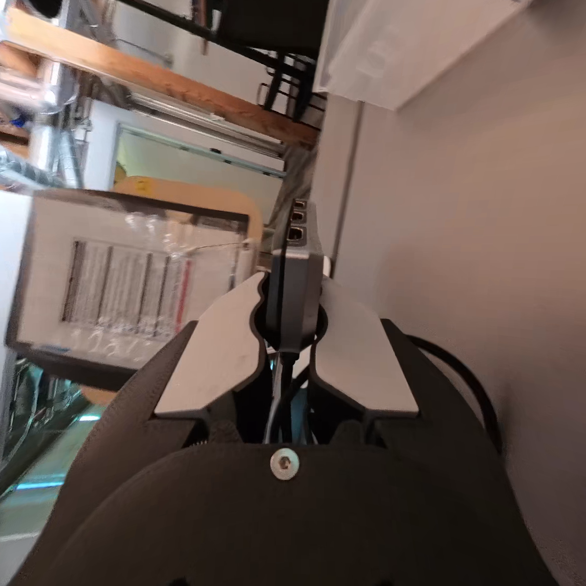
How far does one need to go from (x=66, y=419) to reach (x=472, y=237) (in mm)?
5957

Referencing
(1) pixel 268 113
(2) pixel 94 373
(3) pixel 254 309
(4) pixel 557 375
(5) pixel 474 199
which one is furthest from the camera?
(1) pixel 268 113

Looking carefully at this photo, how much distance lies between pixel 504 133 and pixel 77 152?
4015 mm

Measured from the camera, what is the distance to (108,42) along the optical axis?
288.1 cm

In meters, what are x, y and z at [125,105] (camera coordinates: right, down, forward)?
(-2.419, -2.710, 3.559)

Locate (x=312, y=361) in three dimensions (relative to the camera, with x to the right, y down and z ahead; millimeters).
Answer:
(6, 22, 77)

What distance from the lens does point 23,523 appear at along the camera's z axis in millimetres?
2283

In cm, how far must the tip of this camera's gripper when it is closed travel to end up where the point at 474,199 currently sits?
15.8

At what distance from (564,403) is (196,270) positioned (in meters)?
0.368

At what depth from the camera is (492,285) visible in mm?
166

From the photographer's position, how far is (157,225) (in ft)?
1.160

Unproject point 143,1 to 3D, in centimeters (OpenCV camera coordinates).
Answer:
(-77.8, -151.7, 127.8)

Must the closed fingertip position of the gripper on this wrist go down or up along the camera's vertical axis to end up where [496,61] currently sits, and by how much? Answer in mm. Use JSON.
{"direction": "up", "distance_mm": 169}

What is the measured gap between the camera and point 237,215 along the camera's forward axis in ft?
1.146

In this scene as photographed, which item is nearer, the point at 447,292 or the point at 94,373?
the point at 447,292

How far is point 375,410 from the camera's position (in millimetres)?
63

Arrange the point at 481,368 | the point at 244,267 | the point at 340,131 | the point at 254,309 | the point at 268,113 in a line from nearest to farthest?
the point at 254,309, the point at 481,368, the point at 244,267, the point at 340,131, the point at 268,113

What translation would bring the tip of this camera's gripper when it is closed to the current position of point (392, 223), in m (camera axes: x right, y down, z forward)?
(0.111, -0.067, 0.128)

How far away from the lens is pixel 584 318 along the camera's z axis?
123 millimetres

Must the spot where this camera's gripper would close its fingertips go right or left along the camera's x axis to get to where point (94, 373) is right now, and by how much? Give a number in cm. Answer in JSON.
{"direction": "left", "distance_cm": 28.9}

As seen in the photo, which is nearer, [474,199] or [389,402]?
[389,402]

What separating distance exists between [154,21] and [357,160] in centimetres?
581.9

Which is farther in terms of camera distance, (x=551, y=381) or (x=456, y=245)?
(x=456, y=245)

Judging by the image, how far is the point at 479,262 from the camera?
17.6 centimetres

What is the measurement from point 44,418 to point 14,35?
4.060 metres

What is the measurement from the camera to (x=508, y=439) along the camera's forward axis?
14.3cm

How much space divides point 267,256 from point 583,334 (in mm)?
2729
